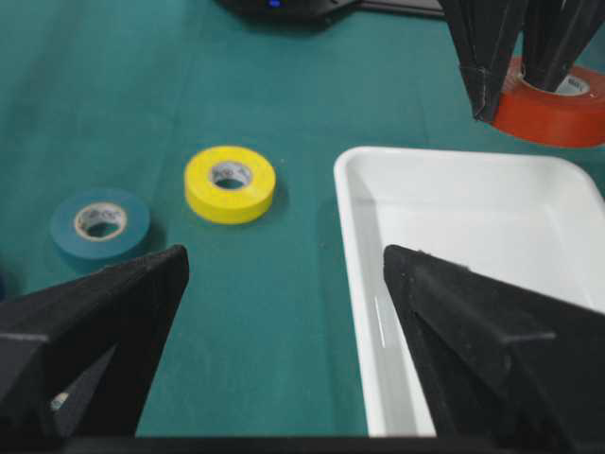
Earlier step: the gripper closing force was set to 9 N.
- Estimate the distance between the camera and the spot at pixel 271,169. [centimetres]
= 50.6
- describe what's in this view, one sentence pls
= Rolls of colored tape and a white bin sit on a teal surface, with black gripper fingers at the bottom and a red-orange roll by dark fingers at the upper right.
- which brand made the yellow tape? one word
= Unknown
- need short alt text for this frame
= Gripper view of colored tape rolls and a white bin on a teal table.
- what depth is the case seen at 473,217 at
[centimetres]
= 52.4
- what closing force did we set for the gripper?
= The closing force was set to 9 N.
